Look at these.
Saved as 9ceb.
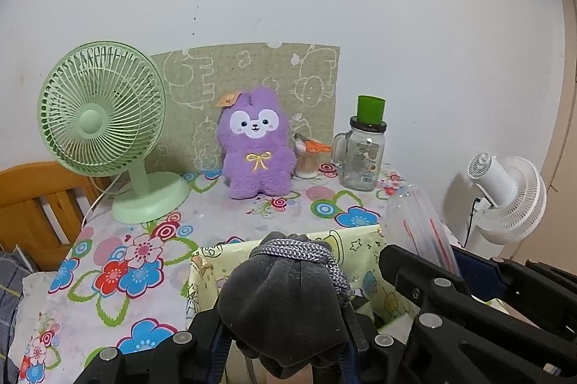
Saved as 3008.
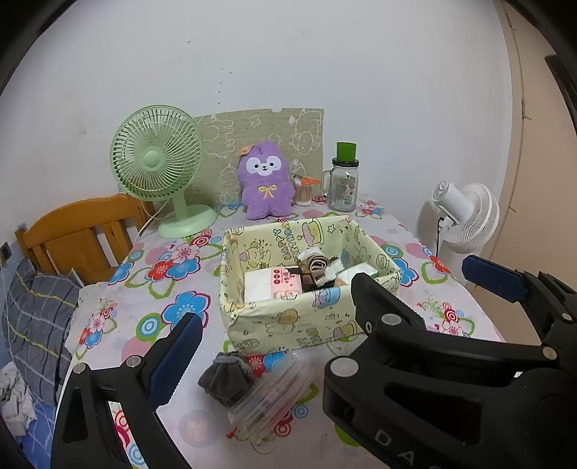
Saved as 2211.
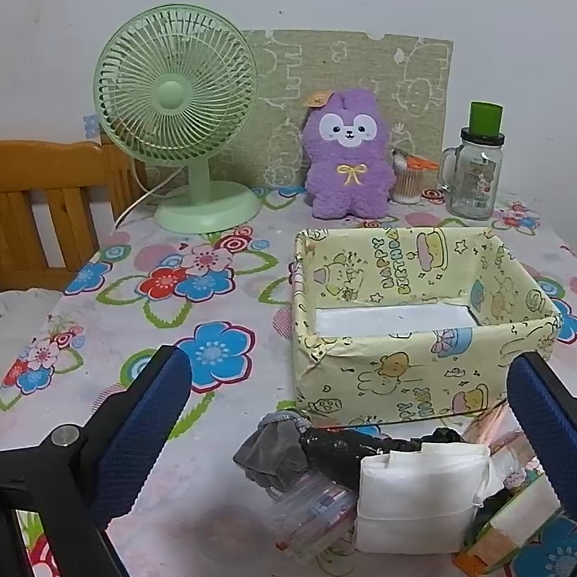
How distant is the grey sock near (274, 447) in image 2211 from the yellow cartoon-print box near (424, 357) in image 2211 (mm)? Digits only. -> 116
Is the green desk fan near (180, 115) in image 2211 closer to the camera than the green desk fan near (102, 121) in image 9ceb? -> nope
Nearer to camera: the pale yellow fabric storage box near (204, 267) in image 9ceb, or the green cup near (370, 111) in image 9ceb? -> pale yellow fabric storage box
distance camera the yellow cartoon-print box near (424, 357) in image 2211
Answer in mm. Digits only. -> 261
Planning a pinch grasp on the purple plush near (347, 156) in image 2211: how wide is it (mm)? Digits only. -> 126
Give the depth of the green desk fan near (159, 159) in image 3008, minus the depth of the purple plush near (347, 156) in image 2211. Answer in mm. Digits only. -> -260
